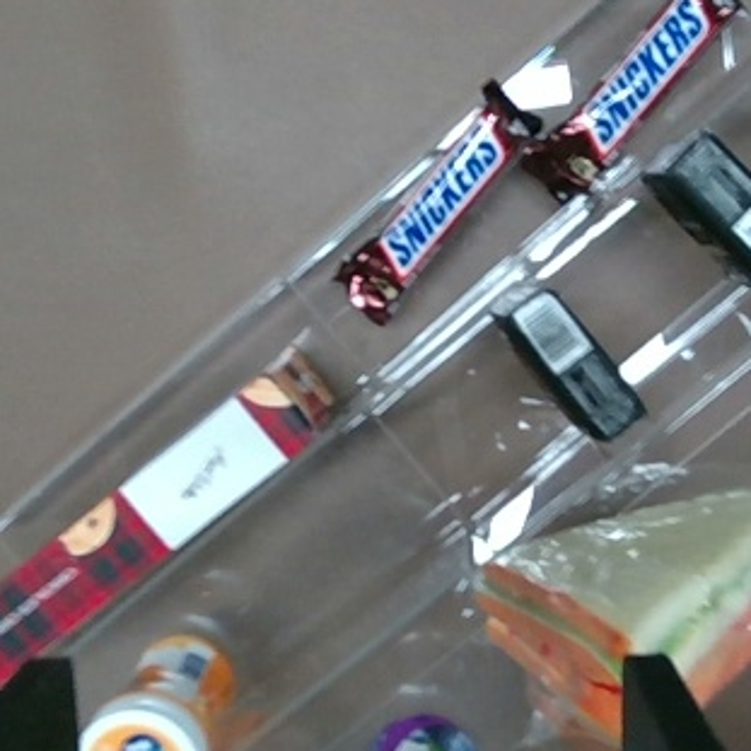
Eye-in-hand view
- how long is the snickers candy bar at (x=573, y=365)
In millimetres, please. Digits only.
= 71
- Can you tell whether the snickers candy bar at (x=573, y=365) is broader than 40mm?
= nope
